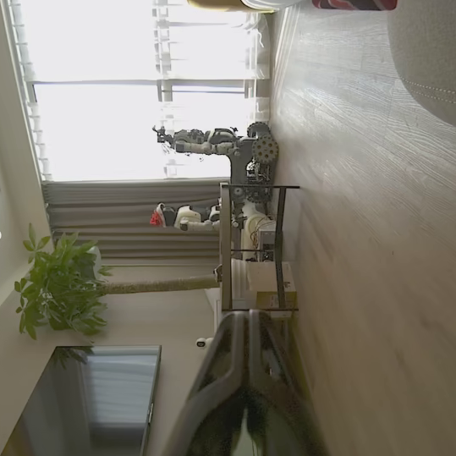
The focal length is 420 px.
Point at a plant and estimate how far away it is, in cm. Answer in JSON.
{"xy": [63, 287], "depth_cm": 378.1}
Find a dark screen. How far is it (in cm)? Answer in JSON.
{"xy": [75, 434], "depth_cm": 255.1}
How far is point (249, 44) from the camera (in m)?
3.670
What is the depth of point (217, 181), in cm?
405.6
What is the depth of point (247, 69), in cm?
376.2
